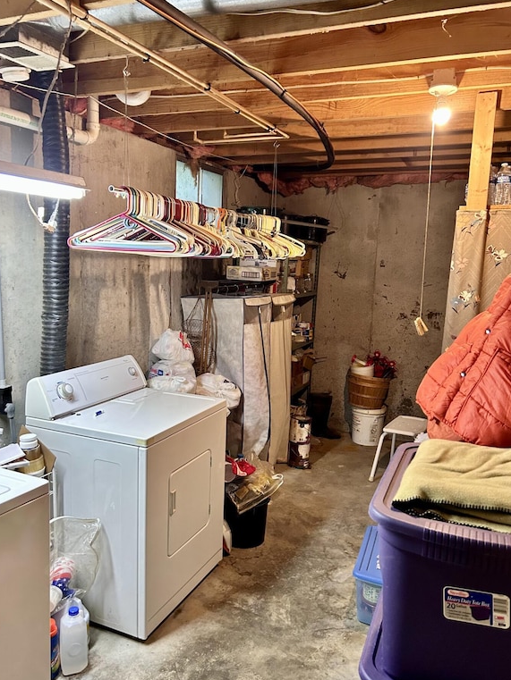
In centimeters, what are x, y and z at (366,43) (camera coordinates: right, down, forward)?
(44, -118, 213)

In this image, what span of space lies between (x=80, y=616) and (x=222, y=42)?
2.29 meters

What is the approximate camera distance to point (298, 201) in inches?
218

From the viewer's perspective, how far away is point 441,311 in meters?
5.13

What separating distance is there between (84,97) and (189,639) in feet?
8.84

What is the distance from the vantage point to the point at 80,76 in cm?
259

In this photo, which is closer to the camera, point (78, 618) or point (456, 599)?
point (456, 599)

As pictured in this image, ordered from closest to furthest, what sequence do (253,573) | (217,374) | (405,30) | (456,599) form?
(456,599) < (405,30) < (253,573) < (217,374)

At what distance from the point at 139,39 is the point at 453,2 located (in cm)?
114

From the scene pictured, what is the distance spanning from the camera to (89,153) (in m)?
2.95

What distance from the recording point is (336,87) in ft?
9.02

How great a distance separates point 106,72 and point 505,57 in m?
1.79

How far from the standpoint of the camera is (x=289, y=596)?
2677mm

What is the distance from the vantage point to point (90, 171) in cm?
297

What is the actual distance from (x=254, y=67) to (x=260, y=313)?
2.09 metres

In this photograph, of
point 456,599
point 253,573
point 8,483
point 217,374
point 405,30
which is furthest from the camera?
point 217,374

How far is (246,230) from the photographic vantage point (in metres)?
3.40

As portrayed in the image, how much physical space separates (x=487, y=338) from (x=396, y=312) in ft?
11.3

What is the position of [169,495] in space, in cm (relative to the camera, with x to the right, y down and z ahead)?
(-39, 71, 239)

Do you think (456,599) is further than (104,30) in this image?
No

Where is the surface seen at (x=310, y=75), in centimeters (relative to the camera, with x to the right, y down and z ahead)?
(26, -125, 251)

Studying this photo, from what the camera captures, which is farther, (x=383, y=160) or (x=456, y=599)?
(x=383, y=160)

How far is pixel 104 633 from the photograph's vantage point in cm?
235
